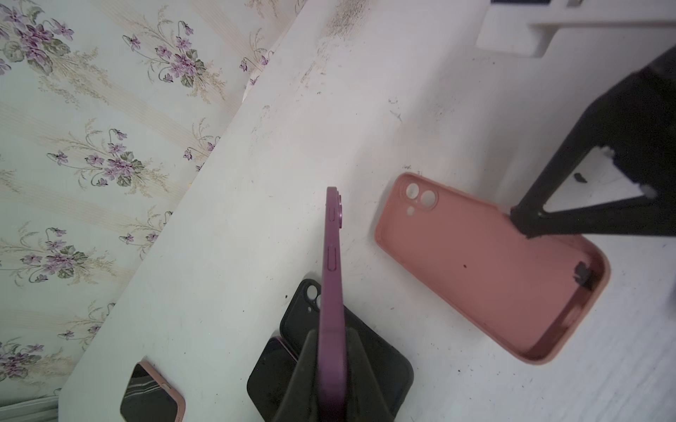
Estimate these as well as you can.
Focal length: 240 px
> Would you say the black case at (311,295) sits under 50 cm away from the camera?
Yes
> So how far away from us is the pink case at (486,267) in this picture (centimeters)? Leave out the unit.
17.6
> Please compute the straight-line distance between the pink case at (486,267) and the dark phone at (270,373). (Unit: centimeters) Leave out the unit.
25.7
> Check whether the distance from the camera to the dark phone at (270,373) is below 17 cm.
No
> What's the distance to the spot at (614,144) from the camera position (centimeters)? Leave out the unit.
11.1
